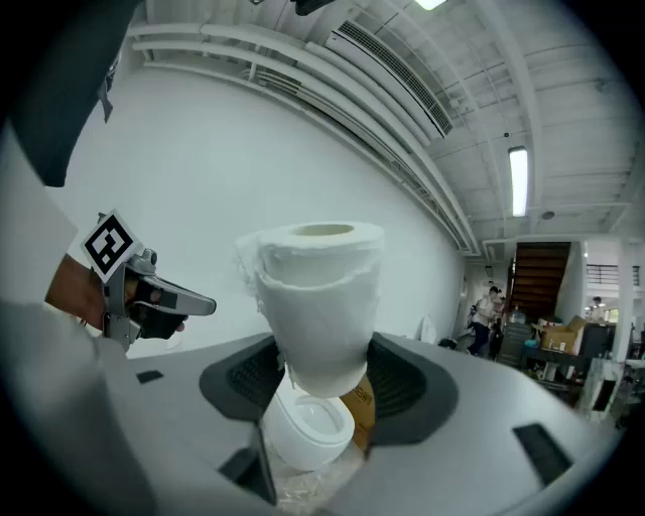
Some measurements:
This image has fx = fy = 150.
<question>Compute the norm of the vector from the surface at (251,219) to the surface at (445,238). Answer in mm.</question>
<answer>3313 mm</answer>
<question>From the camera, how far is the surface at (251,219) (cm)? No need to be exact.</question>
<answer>97 cm</answer>
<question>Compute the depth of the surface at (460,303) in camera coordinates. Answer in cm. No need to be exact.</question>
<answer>313 cm</answer>
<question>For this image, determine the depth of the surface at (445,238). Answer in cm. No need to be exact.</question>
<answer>257 cm</answer>
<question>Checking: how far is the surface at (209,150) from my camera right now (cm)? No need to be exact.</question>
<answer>79 cm</answer>
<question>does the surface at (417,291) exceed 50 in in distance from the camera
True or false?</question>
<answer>True</answer>
